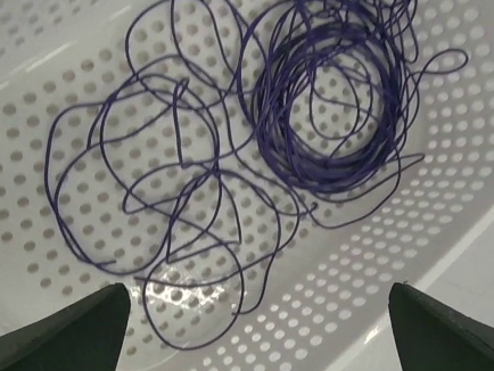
The TCP must translate sideways to align with the white basket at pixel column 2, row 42, by 5 inches to the left.
The approach depth from the fingertips to the white basket is about 5 inches.
